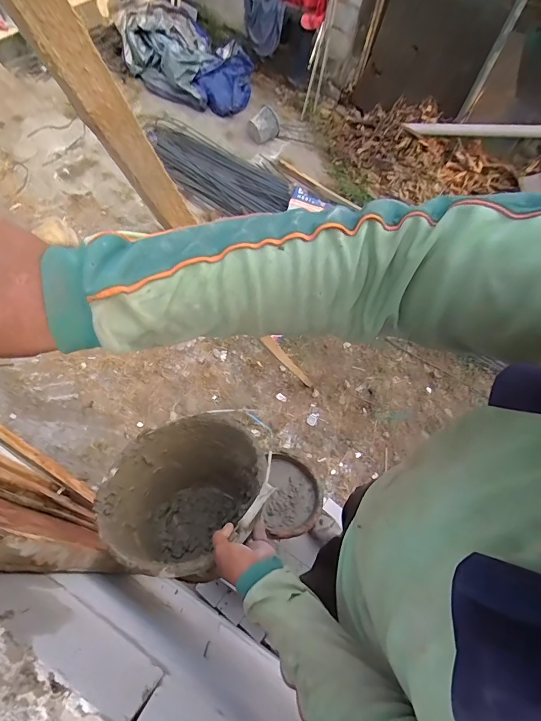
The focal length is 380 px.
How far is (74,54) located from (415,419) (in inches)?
109.78

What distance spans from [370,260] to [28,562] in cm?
45.6

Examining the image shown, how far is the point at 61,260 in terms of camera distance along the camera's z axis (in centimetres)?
24.5

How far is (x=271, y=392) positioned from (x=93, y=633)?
2.151 metres

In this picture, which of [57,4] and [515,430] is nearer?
[515,430]

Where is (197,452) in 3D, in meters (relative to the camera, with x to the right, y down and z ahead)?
(-0.154, 0.192, 0.769)

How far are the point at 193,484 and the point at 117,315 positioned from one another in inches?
25.49

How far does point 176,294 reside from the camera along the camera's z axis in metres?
0.261

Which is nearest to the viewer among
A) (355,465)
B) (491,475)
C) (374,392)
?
(491,475)

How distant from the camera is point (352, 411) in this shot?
257.1 centimetres

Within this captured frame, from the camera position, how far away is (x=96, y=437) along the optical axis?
88.06 inches

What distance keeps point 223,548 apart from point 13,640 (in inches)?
11.42

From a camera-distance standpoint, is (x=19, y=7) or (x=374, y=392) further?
(x=374, y=392)

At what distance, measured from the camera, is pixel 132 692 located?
0.310 metres

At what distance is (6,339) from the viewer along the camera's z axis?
9.67 inches

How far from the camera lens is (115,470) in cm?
66.1

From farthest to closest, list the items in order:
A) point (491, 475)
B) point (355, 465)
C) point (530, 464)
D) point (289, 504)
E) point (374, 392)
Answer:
point (374, 392) → point (355, 465) → point (289, 504) → point (491, 475) → point (530, 464)

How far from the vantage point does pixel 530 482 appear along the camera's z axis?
218 millimetres

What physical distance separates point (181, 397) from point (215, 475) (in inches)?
65.09

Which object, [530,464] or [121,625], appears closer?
[530,464]

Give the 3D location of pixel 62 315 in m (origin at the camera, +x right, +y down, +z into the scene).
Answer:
(-0.140, -0.030, 0.248)

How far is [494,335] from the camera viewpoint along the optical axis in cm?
25.7

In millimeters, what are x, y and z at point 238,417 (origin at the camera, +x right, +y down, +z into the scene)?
(-215, 372, 2414)
